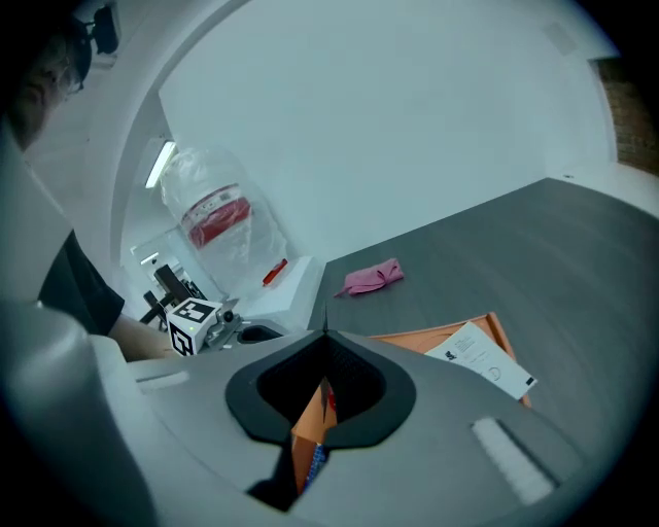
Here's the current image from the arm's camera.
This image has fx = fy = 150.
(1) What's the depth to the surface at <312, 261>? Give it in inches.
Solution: ~22.5 inches
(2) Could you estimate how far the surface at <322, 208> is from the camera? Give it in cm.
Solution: ~56.1 centimeters
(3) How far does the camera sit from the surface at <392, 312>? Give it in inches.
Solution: ~12.0 inches
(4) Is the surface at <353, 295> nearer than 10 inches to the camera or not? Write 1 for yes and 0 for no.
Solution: 0
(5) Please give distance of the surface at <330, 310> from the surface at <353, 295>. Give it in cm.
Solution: ~7.5 centimeters
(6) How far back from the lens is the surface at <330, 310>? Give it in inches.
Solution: ~16.2 inches
